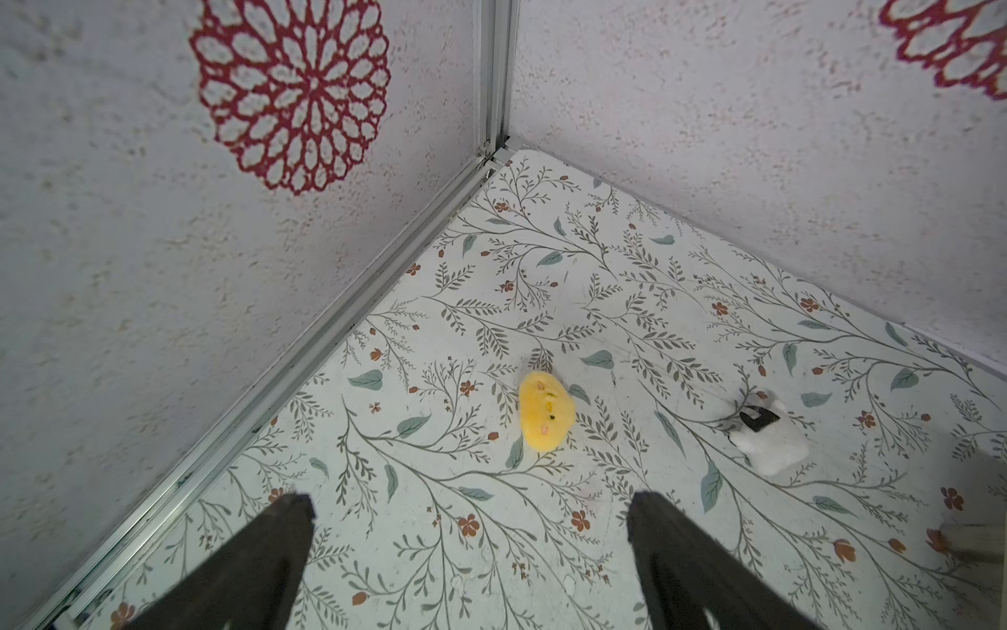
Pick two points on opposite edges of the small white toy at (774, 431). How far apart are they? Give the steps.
Actual size ≈ 4.6 cm
Opposite edges: (745, 454), (790, 419)
Size in the image = √((790 - 745)² + (454 - 419)²) = 57 px
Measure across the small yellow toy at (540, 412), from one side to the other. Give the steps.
Actual size ≈ 4.7 cm
Opposite edges: (520, 412), (575, 412)
Size in the image = 575 - 520 = 55 px
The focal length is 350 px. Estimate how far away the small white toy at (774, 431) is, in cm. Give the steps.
Depth = focal length × actual size / size in the image = 350 × 4.6 / 57 = 28.2 cm
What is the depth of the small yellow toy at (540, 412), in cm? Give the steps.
Depth = focal length × actual size / size in the image = 350 × 4.7 / 55 = 29.9 cm
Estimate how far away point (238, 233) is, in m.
0.294
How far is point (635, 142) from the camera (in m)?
0.428
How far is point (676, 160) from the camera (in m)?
0.415
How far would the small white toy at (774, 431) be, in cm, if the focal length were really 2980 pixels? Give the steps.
Depth = focal length × actual size / size in the image = 2980 × 4.6 / 57 = 240.5 cm
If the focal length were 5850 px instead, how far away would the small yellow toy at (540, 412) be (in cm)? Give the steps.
Depth = focal length × actual size / size in the image = 5850 × 4.7 / 55 = 499.9 cm
